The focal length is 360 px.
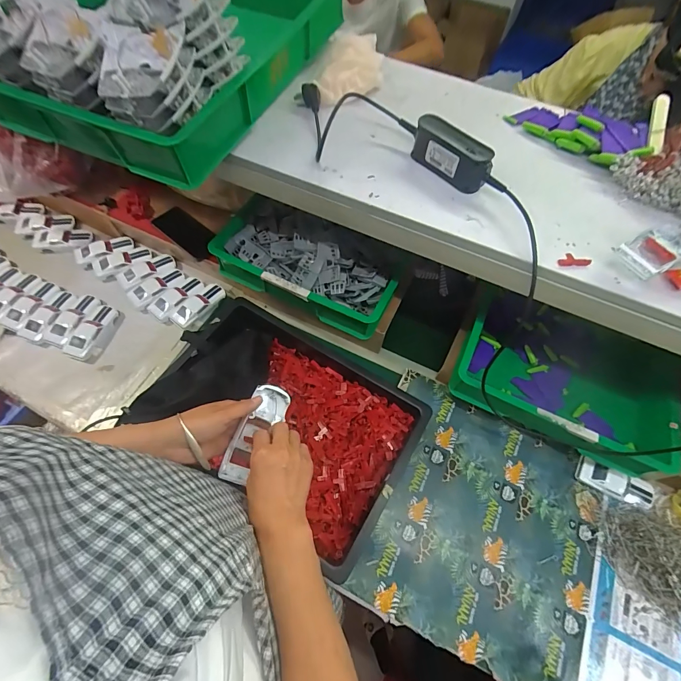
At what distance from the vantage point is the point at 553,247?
0.468 m

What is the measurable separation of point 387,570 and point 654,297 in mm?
560

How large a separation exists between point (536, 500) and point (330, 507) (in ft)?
1.262

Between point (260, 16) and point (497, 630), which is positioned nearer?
point (497, 630)

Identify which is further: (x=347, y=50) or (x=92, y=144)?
(x=347, y=50)

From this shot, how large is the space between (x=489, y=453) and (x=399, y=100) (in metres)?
0.683

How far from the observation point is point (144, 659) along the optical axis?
16.0 cm

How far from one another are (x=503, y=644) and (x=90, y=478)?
65.8cm

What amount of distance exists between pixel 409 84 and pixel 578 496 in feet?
2.669

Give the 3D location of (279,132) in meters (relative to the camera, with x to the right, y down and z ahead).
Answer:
(-0.100, -0.341, 0.583)

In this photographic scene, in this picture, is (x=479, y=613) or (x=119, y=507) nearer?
(x=119, y=507)

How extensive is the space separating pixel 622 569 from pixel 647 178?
63.0 centimetres

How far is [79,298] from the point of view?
831 millimetres

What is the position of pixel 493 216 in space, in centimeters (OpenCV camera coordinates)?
(20.8, -16.9, 48.5)

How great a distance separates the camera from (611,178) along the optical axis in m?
0.528

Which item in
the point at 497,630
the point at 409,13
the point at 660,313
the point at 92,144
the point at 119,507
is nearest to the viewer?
the point at 119,507

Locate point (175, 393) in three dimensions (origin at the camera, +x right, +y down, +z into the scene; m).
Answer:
(-0.296, 0.095, 0.637)

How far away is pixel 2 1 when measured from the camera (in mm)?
458

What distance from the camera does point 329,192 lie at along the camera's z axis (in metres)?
0.528

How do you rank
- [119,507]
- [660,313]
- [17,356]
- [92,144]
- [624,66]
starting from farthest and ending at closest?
[624,66] > [17,356] > [92,144] > [660,313] > [119,507]

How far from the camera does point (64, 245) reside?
891 mm

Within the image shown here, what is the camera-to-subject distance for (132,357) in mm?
776

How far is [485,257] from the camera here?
1.567 ft
